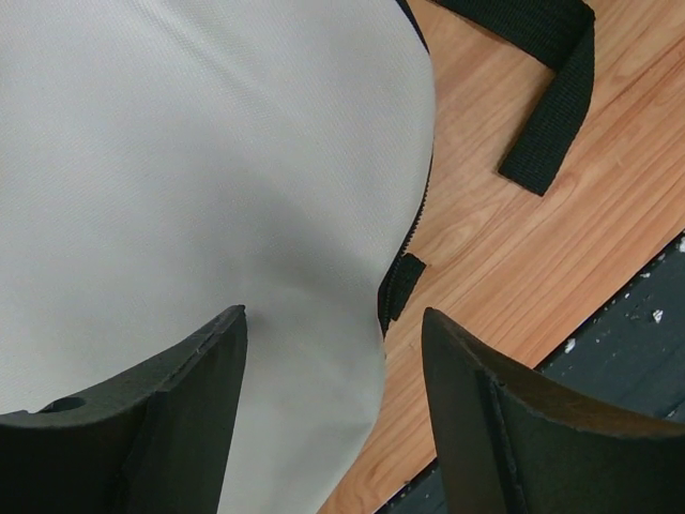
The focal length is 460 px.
Input: If this picture were projected onto a screen, which side would the bag at (154, 157) be on for the audience in front: right or left?
1: right
2: left
Output: 2
Input: Gust hitting the bag at (154, 157) on its centre-facing side: would it move right or left in the photo?
1: right
2: left
Output: 2
